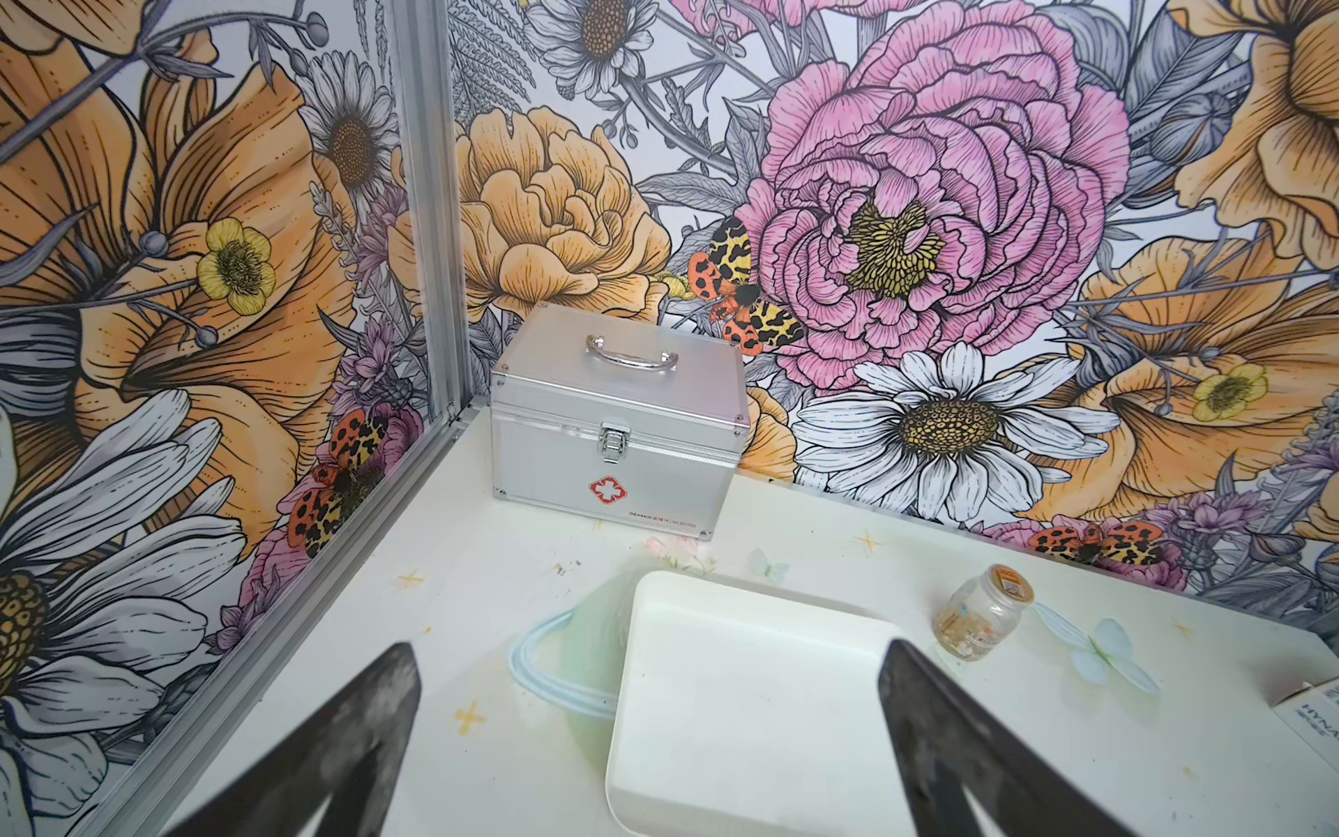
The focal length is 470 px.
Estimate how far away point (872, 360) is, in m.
0.547
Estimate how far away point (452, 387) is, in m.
0.661
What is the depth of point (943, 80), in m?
0.403
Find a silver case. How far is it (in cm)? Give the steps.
Position in the image: (569, 399)
Edges: (492, 393), (745, 445)
Apparent size = sqrt((745 - 492)^2 + (445 - 393)^2) = 258 px
Real size: about 24.9 cm
Distance from the camera = focal length * real size / apparent size = 470 * 24.9 / 258 = 45.4 cm
